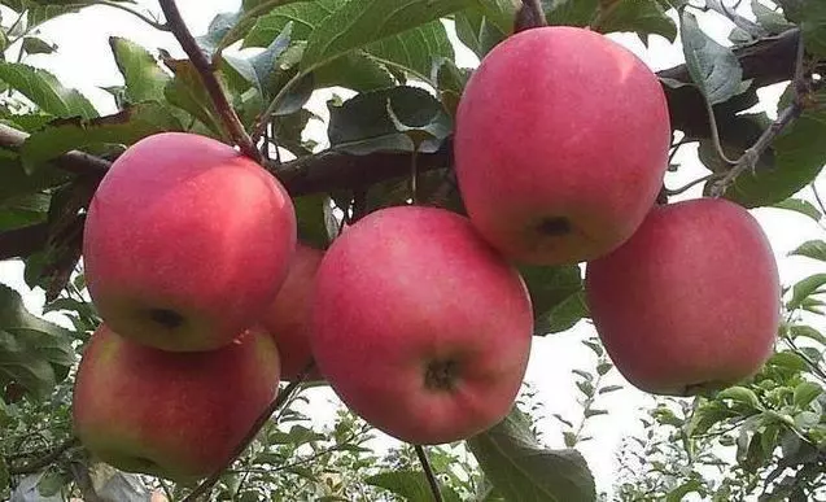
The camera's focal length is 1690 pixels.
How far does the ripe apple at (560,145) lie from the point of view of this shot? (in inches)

Roughly 22.2 inches.

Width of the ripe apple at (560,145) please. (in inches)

Around 2.8 inches, I'd say.

